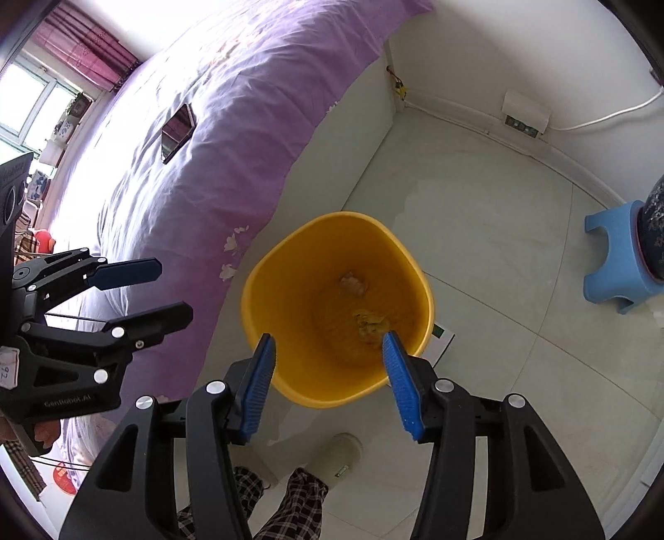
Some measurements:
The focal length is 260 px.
By my estimate, the pale slipper at x=338, y=457 is 0.533 metres from the camera.
A straight line from the spot at pixel x=373, y=186 to the pale slipper at x=338, y=457 would be 0.758 metres long.
From the viewpoint of this photo, the spot at pixel x=373, y=186 is 0.714 metres away.
The spot at pixel x=455, y=207 appears at a camera distance of 0.631 metres.
The camera is separated from the spot at pixel x=479, y=223 by 0.602 metres.
The distance between the camera and the spot at pixel x=252, y=213 comes out to 0.339 metres.
By my estimate, the spot at pixel x=453, y=117 is 0.659 metres from the camera.
As the crow flies, the spot at pixel x=453, y=117 to the spot at pixel x=252, y=213 is 0.745 metres.
